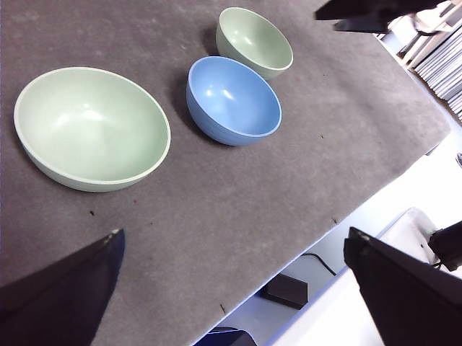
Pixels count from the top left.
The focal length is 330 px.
Is the blue bowl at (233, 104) at a distance of less than 35 inches from the tips of the gripper fingers? True or false? -> True
